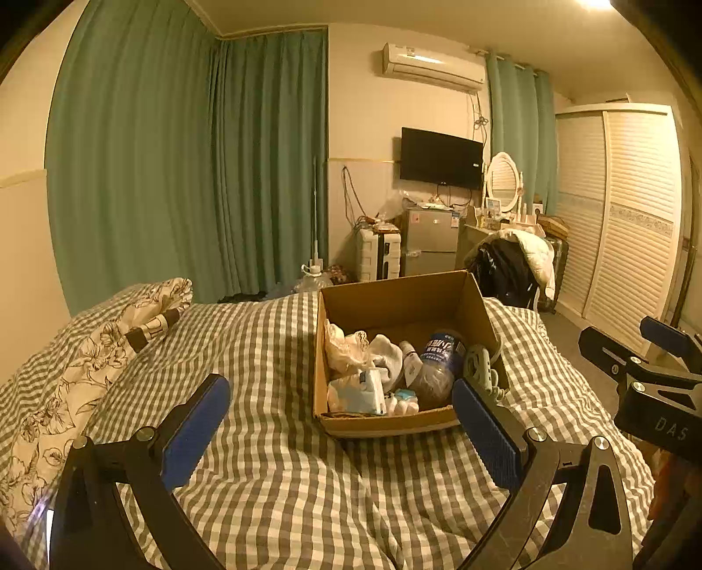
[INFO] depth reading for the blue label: 32 cm.
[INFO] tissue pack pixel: (x=364, y=393)
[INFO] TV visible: Yes.
